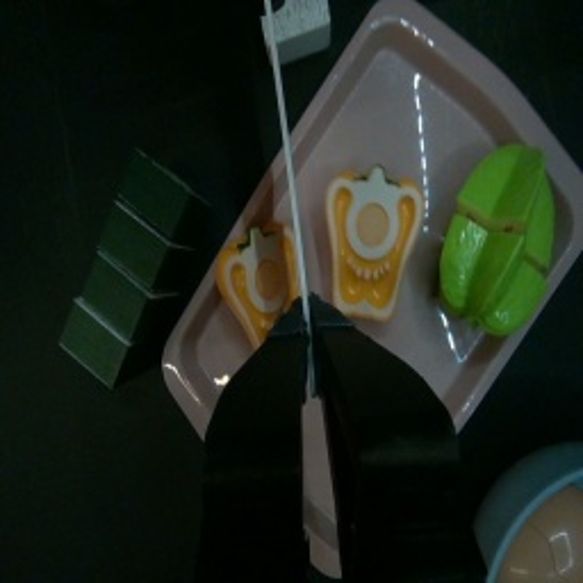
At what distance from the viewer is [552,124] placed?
207 millimetres

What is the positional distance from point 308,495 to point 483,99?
7.77 inches

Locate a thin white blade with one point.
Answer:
(292,183)

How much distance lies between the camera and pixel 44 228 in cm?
23.3

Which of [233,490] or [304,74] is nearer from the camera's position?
[233,490]

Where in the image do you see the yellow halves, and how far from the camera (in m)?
[370, 233], 0.190 m

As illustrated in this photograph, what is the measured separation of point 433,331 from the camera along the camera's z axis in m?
0.21

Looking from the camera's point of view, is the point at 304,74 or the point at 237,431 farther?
the point at 304,74

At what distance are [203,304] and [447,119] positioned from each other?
0.545ft

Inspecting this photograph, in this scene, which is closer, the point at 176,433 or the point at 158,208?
the point at 158,208

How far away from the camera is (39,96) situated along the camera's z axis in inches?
9.21

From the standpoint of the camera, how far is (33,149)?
0.23m

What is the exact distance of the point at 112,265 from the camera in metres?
0.19

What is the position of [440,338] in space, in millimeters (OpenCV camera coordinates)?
(87, 21, 211)

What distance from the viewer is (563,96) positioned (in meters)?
0.21

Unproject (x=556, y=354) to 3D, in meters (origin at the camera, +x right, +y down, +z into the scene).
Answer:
(0.154, 0.028, 0.207)

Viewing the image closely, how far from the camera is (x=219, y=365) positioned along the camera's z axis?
0.726 ft

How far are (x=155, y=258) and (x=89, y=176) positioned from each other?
8.6 centimetres

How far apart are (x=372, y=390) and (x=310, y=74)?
18.0 cm
